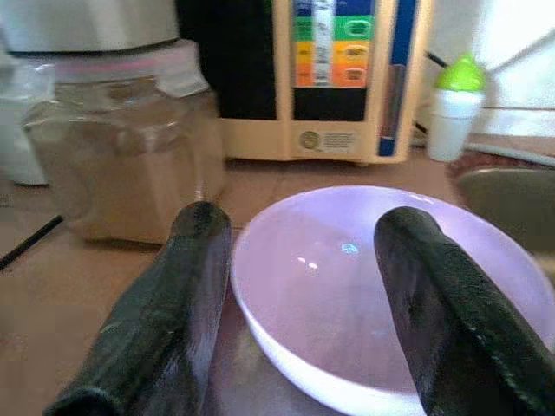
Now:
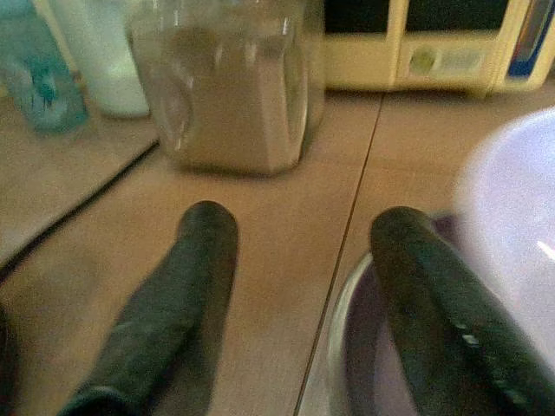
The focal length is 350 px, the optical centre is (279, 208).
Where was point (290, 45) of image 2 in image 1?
[178, 136]
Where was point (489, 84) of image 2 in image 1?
[364, 157]
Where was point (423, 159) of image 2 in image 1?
hidden
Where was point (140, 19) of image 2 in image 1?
[36, 114]
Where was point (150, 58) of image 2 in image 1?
[49, 146]
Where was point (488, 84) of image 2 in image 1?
[364, 157]
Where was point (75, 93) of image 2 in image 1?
out of view
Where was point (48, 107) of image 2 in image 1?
out of view
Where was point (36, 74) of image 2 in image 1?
out of view
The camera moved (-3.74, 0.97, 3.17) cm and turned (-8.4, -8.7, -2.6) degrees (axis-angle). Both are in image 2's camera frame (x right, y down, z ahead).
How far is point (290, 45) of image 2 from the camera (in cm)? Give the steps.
In image 1: (178, 136)
Lens distortion: small
Without the rotation = (178, 136) rotated by (8.4, 8.7, 2.6) degrees = (235, 80)
Parallax in x = 235 - 290 = -55 px
Pixels from centre = 235 - 279 = -44 px
Depth = (focal length × move right - pixels from centre × move ahead) / parallax = (350 × (-3.74) - (-44) × 3.17) / (-55) = (-1309 - (-139.48)) / (-55) = -1169.52 / (-55) = 21.3 cm
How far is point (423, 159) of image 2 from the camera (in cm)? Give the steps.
In image 1: hidden, so can't triangulate
Depth ≈ 26.7 cm
